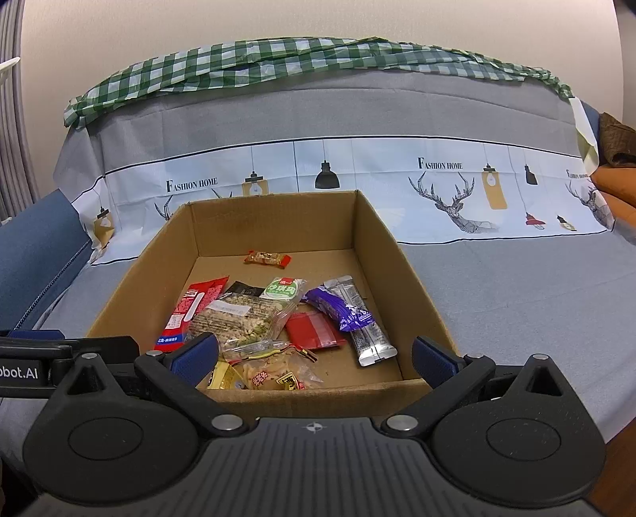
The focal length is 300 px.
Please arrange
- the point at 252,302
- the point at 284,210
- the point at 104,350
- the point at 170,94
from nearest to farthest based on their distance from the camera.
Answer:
the point at 104,350
the point at 252,302
the point at 284,210
the point at 170,94

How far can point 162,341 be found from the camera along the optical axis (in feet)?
0.998

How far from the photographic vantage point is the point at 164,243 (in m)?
0.363

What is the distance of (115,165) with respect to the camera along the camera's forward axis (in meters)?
0.589

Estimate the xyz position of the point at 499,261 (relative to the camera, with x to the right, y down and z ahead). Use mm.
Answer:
(362, -12, 502)

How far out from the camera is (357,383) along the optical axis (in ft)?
0.898

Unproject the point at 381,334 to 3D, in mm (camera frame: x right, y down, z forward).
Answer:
(70, 71, 306)

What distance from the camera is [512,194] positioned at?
2.245 feet

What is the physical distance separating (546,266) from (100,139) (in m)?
1.088

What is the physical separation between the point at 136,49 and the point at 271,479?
1041mm

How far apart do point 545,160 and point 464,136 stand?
1.154 ft

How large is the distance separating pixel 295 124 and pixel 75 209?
564 mm

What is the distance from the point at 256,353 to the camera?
24.0cm

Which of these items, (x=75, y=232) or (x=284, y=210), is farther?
(x=75, y=232)

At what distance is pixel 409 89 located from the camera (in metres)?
0.639

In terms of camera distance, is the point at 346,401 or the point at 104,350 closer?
the point at 104,350

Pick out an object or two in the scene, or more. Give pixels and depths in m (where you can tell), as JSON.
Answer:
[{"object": "open cardboard box", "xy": [402, 274], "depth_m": 0.279}, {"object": "red packet", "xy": [190, 312]}, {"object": "purple bar", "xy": [338, 308], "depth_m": 0.314}, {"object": "green-labelled pack", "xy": [283, 289], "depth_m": 0.366}, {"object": "small orange-red bar", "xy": [267, 257], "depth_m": 0.459}, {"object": "silver sachet", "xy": [373, 345], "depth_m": 0.297}]

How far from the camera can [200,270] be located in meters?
0.458
